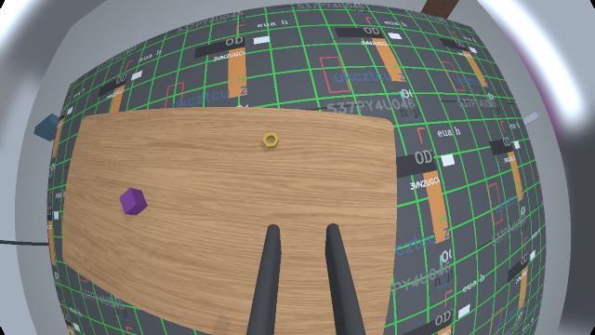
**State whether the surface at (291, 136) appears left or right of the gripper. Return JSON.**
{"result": "left"}

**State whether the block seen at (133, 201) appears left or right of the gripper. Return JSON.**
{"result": "left"}

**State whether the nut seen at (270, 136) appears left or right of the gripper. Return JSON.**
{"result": "left"}

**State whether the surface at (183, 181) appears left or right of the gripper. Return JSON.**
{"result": "left"}

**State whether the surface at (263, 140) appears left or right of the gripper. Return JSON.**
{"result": "left"}

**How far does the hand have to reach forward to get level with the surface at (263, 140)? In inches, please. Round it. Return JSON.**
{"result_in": 7}

